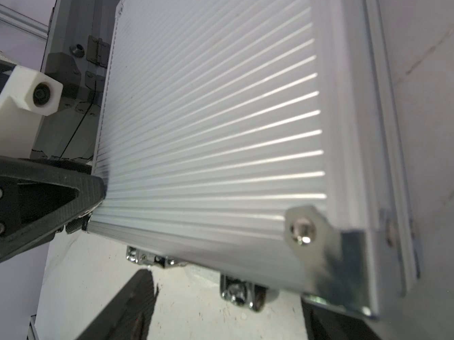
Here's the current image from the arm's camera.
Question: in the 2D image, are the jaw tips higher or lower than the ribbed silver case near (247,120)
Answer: Lower.

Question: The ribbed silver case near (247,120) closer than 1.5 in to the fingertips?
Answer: Nope.

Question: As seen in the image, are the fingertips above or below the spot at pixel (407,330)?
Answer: Above.

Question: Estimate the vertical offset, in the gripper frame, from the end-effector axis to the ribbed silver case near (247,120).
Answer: Up 2.4 in.

